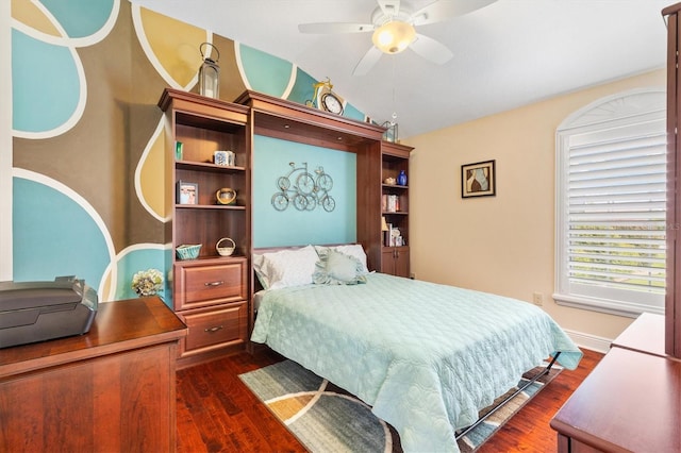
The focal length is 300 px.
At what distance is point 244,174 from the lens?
9.45ft

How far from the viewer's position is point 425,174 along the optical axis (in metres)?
4.21

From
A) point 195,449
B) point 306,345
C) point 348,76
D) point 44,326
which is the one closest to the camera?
point 44,326

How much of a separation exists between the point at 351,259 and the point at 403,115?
7.02 ft

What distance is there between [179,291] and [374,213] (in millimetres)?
2313

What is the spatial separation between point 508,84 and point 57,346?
374cm

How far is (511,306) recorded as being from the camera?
215cm

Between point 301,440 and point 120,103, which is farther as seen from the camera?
point 120,103

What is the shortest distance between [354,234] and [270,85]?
2.04 m

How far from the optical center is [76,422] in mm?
775

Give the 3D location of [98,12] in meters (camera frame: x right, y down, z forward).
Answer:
(-1.92, -1.70, 2.40)

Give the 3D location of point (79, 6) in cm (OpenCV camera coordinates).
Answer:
(-201, -169, 232)

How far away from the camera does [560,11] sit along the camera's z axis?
2258mm

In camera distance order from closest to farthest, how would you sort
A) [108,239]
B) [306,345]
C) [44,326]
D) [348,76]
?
1. [44,326]
2. [306,345]
3. [108,239]
4. [348,76]

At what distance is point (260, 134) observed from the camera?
3.23 meters

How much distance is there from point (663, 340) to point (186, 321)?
2.94 metres

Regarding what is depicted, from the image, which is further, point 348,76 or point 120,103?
point 348,76

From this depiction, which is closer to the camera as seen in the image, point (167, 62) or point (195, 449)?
point (195, 449)

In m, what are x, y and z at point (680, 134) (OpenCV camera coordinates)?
(1.18, -0.32, 1.05)

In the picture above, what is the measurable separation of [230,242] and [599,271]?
11.5ft

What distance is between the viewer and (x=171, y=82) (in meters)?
2.75

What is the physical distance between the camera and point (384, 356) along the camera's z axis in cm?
157

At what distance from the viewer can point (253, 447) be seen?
1628 mm
